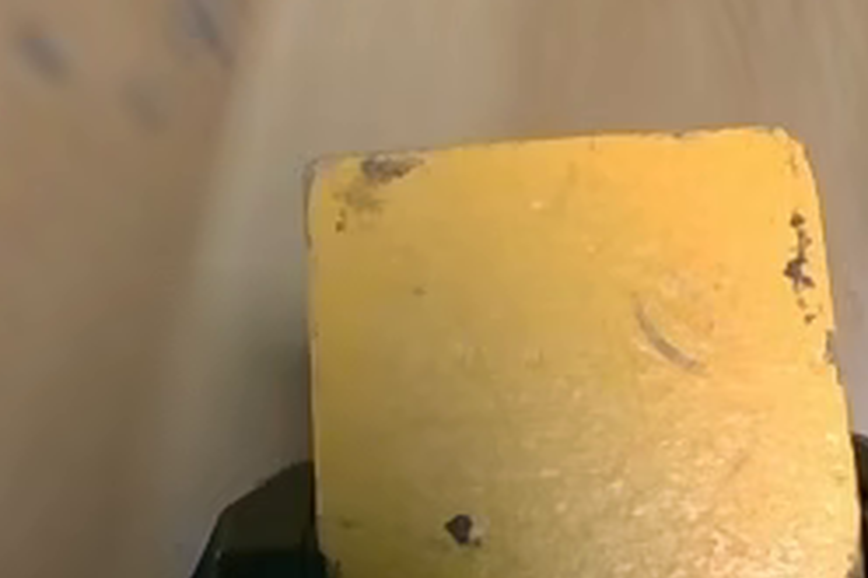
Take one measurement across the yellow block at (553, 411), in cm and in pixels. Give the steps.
True size: about 4.3 cm
Opposite edges: (309, 426), (844, 395)
Size in pixels = sqrt((844 - 309)^2 + (426 - 395)^2) = 536 px
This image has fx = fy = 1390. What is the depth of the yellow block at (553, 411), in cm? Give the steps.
Depth = focal length * true size / size in pixels = 1390 * 4.3 / 536 = 11.2 cm
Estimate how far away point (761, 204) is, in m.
0.12
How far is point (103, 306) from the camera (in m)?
0.16
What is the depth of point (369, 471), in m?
0.12
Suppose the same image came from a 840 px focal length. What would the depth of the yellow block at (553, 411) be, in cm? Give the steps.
Depth = focal length * true size / size in pixels = 840 * 4.3 / 536 = 6.7 cm
